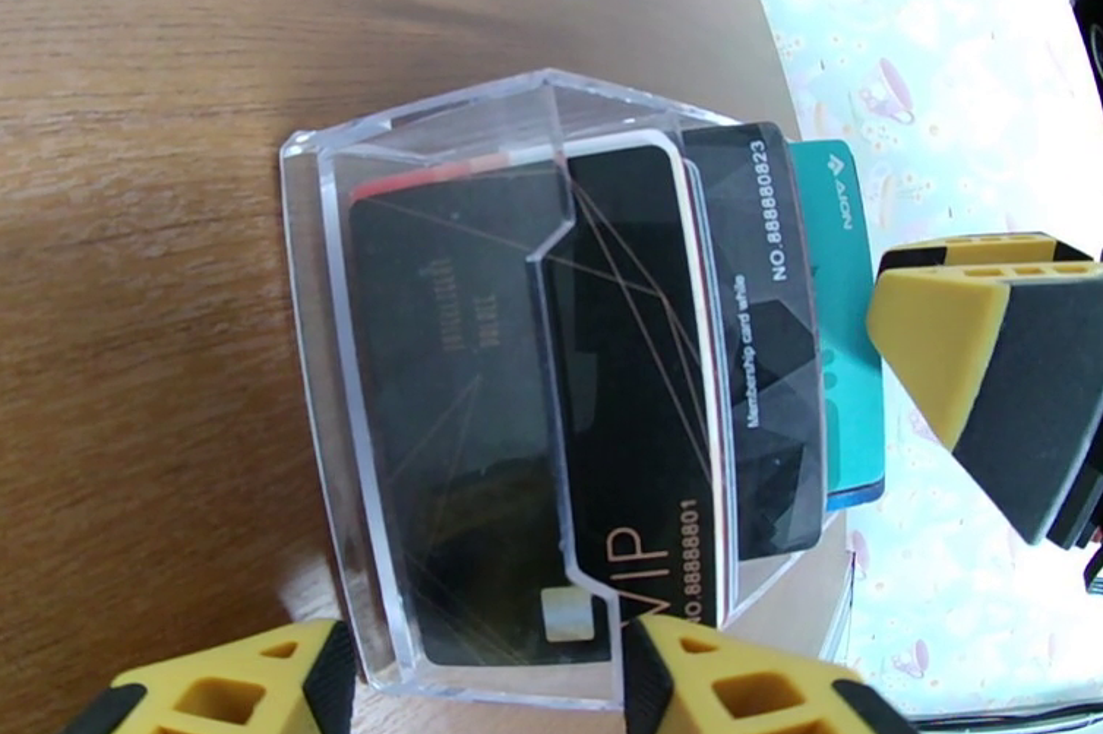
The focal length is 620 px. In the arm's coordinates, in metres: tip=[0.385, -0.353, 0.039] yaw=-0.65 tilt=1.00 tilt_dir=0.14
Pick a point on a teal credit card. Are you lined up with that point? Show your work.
Teal credit card: pixel (825, 170)
Going straight down, the gripper lands at: (508, 635)
Offset right in the picture: about 0.061 m
Offset up in the picture: about 0.089 m
Picture right, in the arm's axes = (cos(yaw), sin(yaw)) = (cos(-0.65), sin(-0.65)) = (0.796, -0.605)
Picture up, in the arm's axes = (-sin(yaw), cos(yaw)) = (0.605, 0.796)
Move = offset right * picture right + offset up * picture up = 0.061 * (0.796, -0.605) + 0.089 * (0.605, 0.796) = (0.102, 0.034) m
New position = tip + move = (0.385, -0.353) + (0.102, 0.034) = (0.487, -0.319) m
Length of the move = sqrt(0.102^2 + 0.034^2) = 0.108 m
Lined up (within 0.02 m)? 0.108 >= 0.02, so no
